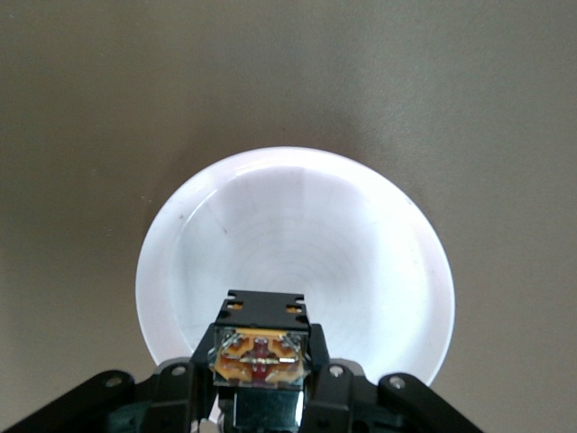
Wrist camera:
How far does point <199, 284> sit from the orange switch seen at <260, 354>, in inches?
4.5in or so.
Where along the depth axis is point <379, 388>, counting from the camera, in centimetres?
The camera is 10.9cm from point <379, 388>.
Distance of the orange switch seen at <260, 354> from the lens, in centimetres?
I'd say 12.0cm.
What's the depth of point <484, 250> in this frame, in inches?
Depth: 7.9in.
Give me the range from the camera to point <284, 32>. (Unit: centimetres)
I'd estimate 19.2cm.
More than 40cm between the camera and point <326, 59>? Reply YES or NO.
NO
